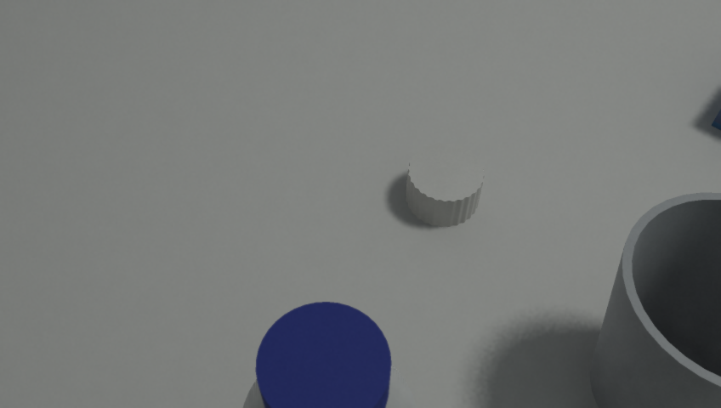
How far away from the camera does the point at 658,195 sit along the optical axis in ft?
1.128

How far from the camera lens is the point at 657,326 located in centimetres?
29.3

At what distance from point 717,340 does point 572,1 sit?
0.235 m

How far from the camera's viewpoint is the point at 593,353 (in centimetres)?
29.5

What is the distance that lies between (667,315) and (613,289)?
0.204 feet

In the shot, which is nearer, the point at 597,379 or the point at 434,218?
the point at 597,379

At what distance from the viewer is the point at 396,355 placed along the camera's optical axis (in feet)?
0.964

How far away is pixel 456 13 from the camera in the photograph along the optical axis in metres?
0.425

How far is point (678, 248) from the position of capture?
0.847ft

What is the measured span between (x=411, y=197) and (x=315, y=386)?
0.612 ft

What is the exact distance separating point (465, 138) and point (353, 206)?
0.237 ft

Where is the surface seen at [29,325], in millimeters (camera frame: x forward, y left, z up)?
(301, 141, -52)

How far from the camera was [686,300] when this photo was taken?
278 millimetres

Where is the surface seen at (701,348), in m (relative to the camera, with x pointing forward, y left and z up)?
(0.287, -0.138, -0.059)

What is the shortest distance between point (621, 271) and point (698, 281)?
6.4cm

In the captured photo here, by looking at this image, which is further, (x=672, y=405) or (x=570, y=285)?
(x=570, y=285)

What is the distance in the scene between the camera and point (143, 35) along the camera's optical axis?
1.354 ft

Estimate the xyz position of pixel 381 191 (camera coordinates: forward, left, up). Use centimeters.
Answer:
(34.5, -1.0, 0.6)

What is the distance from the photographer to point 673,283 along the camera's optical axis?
273 millimetres

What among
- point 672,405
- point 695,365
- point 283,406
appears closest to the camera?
point 283,406

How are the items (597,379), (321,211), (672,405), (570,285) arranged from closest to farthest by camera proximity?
(672,405) < (597,379) < (570,285) < (321,211)

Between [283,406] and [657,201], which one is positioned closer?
[283,406]

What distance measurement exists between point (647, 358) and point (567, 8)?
0.268 metres
